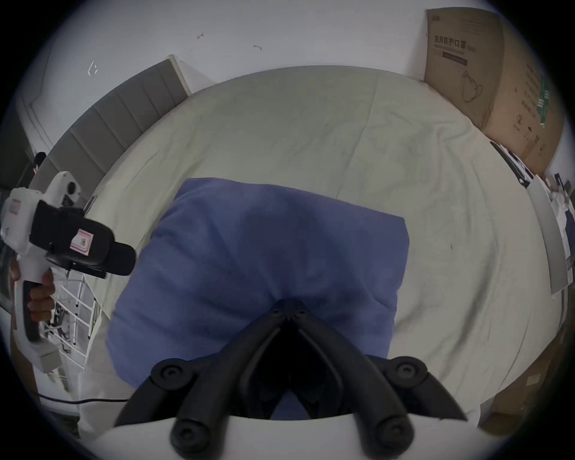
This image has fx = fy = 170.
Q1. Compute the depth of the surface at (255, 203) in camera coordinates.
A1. 12.3 cm

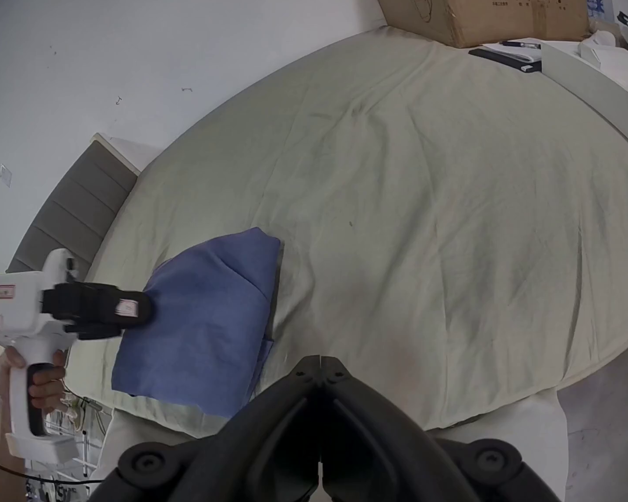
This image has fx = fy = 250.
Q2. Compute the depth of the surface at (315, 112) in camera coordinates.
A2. 42.6 cm

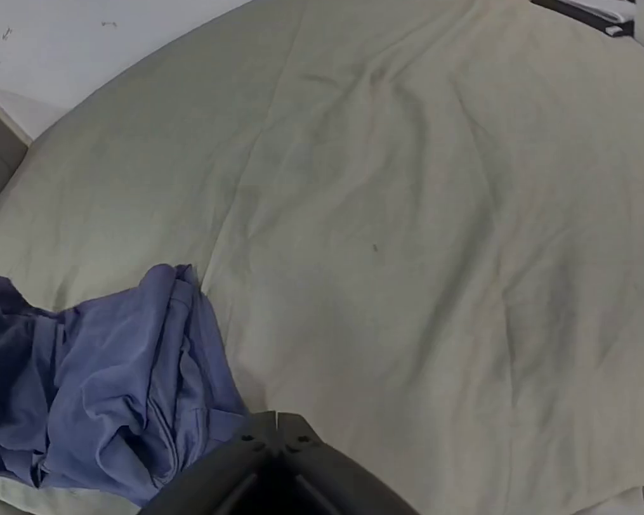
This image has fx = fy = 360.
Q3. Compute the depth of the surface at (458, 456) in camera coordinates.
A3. 16.2 cm

